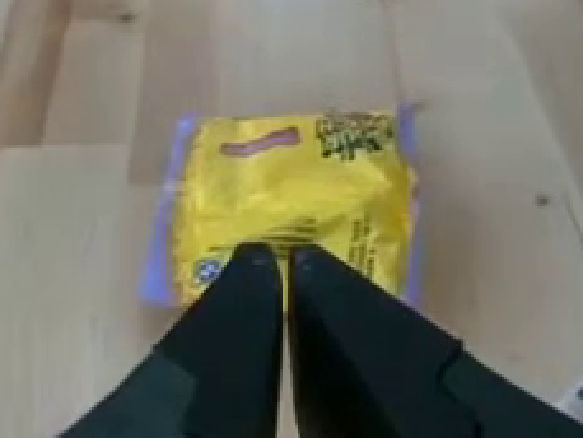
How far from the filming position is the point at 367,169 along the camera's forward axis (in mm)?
234

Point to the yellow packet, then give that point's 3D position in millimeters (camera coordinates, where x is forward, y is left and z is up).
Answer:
(294, 189), at (230, 0, 8)

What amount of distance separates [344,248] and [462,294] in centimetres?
3.3

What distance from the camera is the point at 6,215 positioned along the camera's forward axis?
0.796 feet

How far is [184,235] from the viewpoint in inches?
8.86

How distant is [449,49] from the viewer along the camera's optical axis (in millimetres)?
296

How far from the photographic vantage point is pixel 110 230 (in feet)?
0.782

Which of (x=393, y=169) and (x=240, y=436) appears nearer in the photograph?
(x=240, y=436)

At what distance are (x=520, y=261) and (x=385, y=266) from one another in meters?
0.040

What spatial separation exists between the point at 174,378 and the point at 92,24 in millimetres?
268

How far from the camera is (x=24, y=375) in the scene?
0.205 meters

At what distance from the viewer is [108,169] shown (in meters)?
0.256

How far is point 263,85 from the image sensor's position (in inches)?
11.19

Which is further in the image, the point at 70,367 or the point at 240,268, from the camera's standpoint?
the point at 70,367

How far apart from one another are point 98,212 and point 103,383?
5.9 centimetres

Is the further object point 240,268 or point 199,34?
point 199,34

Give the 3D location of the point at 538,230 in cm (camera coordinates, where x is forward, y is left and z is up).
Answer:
(23.8, -6.8, -0.3)

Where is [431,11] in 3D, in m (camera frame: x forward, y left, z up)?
(0.314, -0.052, 0.079)
